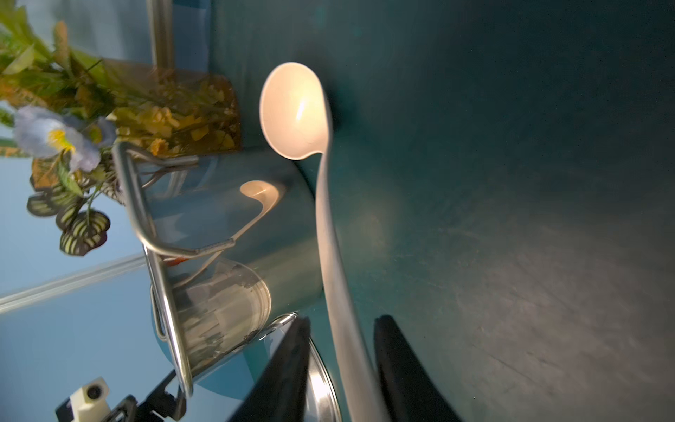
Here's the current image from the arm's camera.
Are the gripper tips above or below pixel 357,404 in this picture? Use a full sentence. The gripper tips appear above pixel 357,404 in the picture.
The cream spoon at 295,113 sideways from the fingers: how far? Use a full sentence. In the left-right direction, the cream spoon at 295,113 is displaced from the claw by 1.8 inches to the left.
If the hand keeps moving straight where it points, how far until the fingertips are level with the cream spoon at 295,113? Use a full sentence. Along the gripper's pointing direction, the cream spoon at 295,113 lies ahead of the fingertips by 7.8 inches.
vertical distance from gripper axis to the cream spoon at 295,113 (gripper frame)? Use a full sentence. The tool-frame vertical offset from the gripper line to the cream spoon at 295,113 comes out to 2.1 inches up.
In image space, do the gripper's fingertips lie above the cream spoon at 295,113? No.
